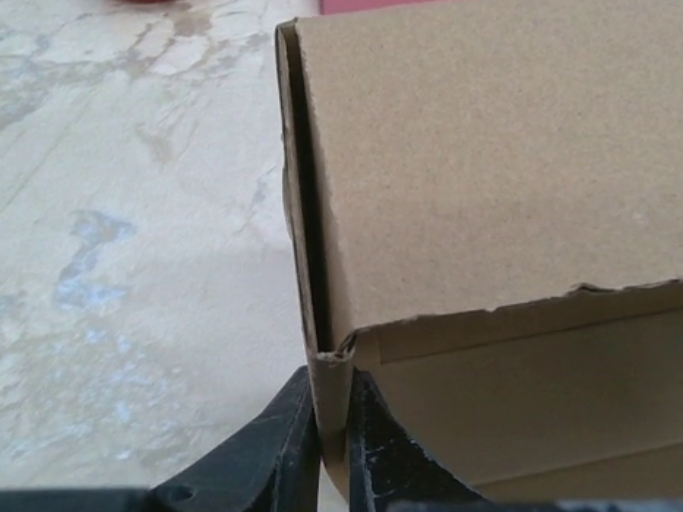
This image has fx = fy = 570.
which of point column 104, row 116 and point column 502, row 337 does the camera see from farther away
point column 104, row 116

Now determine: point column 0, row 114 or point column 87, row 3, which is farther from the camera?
Point column 87, row 3 is more distant.

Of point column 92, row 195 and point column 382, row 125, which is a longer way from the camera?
Point column 92, row 195.

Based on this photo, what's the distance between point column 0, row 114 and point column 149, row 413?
0.204 meters

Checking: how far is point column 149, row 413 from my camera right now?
The depth is 0.241 meters.

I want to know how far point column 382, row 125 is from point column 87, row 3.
I'd say 0.361 meters.

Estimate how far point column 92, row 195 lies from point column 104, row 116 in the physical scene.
~0.058 meters

